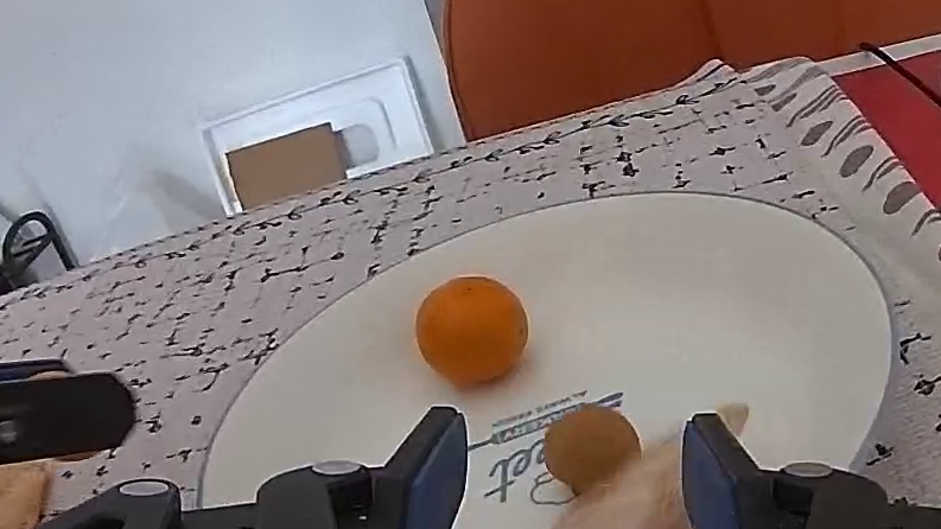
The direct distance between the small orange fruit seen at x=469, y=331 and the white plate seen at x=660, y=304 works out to 66 mm.
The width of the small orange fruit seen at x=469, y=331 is 38 mm.
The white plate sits 305 mm from the camera.
